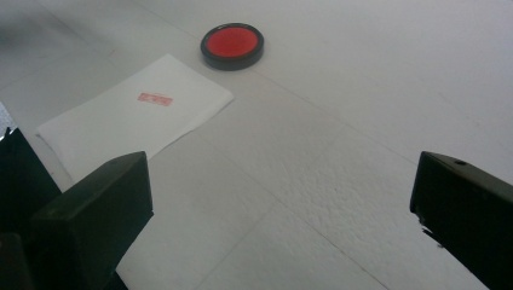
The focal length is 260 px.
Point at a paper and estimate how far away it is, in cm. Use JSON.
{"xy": [157, 105], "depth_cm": 25.2}
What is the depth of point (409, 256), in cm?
16.5
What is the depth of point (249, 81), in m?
0.264
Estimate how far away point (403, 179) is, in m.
0.195
